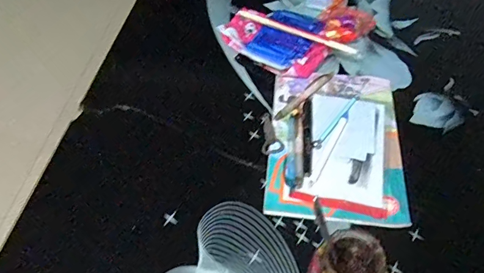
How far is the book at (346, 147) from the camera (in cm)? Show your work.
Endpoints: (340, 74), (340, 221)
Real size: about 21.5 cm
Size in the image = 221 - 74 = 147 px
Focal length: about 400 px
Distance = focal length * real size / size in the image = 400 * 21.5 / 147 = 58.5 cm
